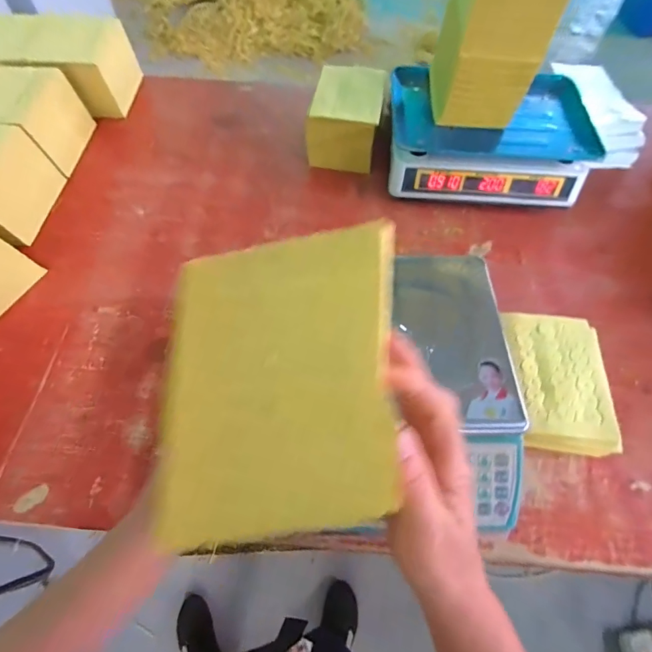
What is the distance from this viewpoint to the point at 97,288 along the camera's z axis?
2.011ft

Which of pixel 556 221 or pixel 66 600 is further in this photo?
pixel 556 221

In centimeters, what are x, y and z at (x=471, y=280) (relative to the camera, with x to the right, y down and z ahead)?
(18.2, -5.6, 48.9)

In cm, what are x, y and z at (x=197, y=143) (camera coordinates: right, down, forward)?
(-25.8, -36.7, 78.5)

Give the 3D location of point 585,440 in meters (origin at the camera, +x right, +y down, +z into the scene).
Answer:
(0.289, 0.128, 0.436)

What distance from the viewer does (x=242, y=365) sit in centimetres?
21.7

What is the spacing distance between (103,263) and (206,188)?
22.5cm

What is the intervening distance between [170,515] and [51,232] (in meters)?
0.635

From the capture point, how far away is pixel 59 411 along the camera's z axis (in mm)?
506

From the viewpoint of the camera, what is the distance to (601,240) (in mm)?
659

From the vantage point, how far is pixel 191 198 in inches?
27.59

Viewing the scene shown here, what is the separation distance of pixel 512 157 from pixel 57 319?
74.6cm

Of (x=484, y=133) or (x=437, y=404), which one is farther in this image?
(x=484, y=133)

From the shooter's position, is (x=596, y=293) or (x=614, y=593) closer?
(x=596, y=293)

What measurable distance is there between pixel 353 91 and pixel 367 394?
0.656 meters

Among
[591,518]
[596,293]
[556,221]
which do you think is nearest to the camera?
[591,518]

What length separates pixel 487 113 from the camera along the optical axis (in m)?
0.625

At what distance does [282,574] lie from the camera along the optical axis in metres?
1.150

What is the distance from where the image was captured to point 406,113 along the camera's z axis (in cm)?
65.7

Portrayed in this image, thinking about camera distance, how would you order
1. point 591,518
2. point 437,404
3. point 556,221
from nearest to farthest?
1. point 437,404
2. point 591,518
3. point 556,221

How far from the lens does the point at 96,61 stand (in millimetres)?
775

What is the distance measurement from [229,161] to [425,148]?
0.371m

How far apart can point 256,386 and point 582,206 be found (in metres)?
0.737
